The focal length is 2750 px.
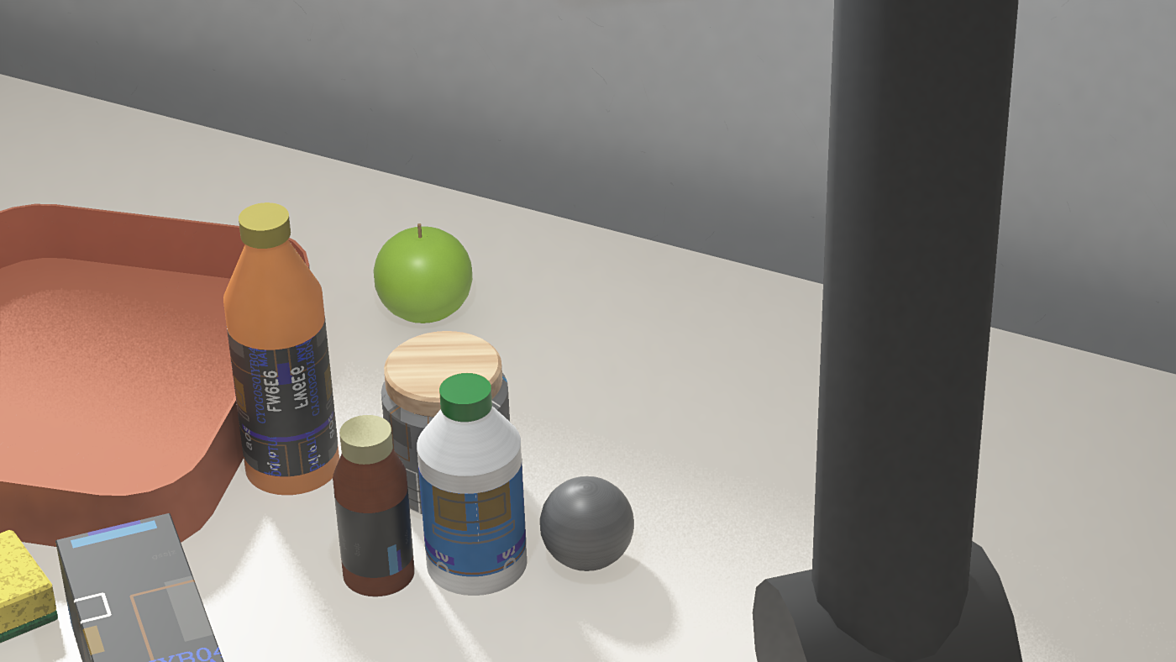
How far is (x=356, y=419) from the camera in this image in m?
1.61

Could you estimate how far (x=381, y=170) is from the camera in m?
2.12

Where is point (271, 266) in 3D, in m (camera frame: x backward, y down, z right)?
(-1.640, -0.038, -0.188)

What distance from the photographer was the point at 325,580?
1.66 meters

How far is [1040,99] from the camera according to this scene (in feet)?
5.95

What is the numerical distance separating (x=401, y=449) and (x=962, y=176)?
55.2 centimetres

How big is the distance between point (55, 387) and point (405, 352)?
275 mm

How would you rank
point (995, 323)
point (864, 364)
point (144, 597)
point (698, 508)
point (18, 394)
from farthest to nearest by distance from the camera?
point (995, 323)
point (18, 394)
point (698, 508)
point (144, 597)
point (864, 364)

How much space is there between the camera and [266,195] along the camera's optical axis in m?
2.00

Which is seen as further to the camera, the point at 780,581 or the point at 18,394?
the point at 18,394

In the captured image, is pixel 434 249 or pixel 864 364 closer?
pixel 864 364

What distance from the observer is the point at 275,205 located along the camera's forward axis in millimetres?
1646

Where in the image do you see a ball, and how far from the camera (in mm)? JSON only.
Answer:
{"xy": [586, 523], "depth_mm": 1622}

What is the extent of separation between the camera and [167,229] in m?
1.90

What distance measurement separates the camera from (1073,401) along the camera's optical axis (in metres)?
1.78

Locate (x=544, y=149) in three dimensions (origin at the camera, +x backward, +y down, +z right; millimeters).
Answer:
(-2032, -134, -32)

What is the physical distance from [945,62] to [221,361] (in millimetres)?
779

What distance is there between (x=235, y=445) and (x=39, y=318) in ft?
0.73
